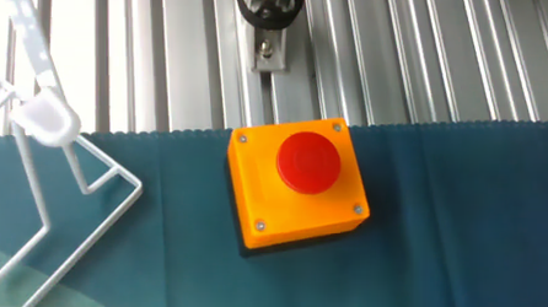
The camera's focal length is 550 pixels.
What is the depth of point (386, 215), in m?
0.426
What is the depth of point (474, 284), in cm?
42.9
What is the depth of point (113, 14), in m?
0.416
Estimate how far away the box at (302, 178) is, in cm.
35.0
